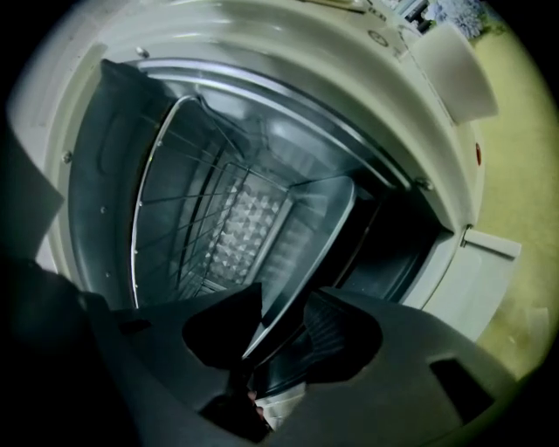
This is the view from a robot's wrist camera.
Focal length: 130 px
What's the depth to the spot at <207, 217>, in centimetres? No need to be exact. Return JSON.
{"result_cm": 27}
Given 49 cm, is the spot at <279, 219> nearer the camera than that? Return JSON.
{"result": true}
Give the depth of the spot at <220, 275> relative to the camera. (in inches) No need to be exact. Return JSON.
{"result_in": 12}
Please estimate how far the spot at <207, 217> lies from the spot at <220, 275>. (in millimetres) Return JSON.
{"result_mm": 152}
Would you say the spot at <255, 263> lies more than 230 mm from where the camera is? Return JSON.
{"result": true}
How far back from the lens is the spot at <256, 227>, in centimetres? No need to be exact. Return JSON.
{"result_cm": 29}
